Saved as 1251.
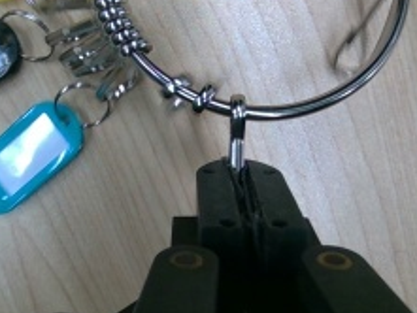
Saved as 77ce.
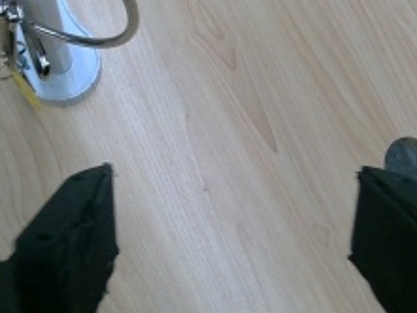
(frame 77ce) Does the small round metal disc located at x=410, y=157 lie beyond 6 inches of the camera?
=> Yes
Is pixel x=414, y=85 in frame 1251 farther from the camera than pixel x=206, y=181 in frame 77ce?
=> No
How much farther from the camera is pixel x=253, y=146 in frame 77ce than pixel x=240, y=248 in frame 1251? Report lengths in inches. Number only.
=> 9.2
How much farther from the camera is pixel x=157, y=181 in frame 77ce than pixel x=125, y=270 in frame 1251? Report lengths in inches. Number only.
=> 5.7
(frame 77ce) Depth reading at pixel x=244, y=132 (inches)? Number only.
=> 12.4
